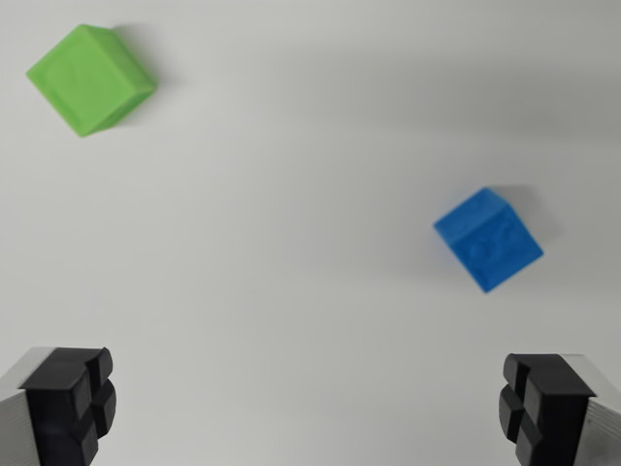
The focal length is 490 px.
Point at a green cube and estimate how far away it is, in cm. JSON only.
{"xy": [89, 78], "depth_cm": 33.9}
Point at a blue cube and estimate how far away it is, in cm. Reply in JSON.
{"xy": [487, 240], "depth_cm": 37.8}
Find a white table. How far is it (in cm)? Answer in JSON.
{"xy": [291, 243], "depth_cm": 42.7}
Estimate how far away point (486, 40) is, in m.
0.378
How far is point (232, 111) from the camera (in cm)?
39.2
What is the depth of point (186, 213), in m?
0.418
